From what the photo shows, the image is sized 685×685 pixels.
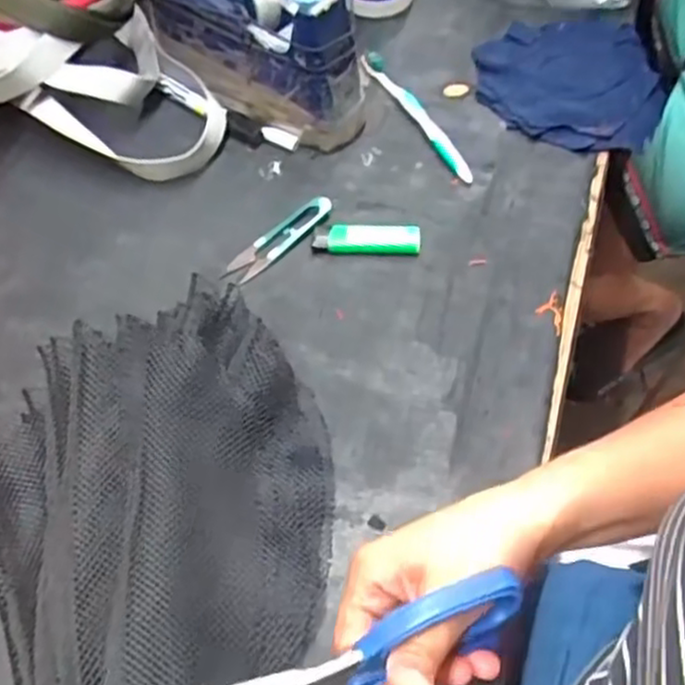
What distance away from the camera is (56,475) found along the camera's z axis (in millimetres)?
425

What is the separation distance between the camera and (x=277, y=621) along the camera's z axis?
1.329 feet

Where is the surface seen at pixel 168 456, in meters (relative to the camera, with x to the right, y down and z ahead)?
(-0.102, 0.066, 0.438)

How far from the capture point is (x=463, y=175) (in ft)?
1.959

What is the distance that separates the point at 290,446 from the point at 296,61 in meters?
0.297

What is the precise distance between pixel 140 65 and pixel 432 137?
0.286 metres

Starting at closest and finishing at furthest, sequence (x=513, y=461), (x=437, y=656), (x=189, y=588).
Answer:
(x=437, y=656)
(x=189, y=588)
(x=513, y=461)

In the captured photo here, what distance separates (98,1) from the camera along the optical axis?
1.961 ft

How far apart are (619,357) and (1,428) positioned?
103.5 centimetres

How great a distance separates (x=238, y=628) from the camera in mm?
398

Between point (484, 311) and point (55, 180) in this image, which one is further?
point (55, 180)

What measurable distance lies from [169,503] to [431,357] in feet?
0.650

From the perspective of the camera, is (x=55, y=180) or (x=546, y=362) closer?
(x=546, y=362)

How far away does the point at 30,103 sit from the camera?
61.4cm

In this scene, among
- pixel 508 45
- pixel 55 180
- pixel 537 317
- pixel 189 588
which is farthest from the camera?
pixel 508 45

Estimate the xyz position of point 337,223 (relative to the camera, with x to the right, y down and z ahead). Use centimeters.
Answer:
(-0.3, -9.2, 56.5)

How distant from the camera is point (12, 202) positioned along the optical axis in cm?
58.8

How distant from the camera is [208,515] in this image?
42.9cm

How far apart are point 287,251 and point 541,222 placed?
0.197 m

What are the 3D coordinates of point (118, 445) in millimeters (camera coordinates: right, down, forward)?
(-129, 59, 432)

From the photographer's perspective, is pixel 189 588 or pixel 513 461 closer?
pixel 189 588

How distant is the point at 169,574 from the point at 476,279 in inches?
11.42

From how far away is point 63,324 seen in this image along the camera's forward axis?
20.74 inches
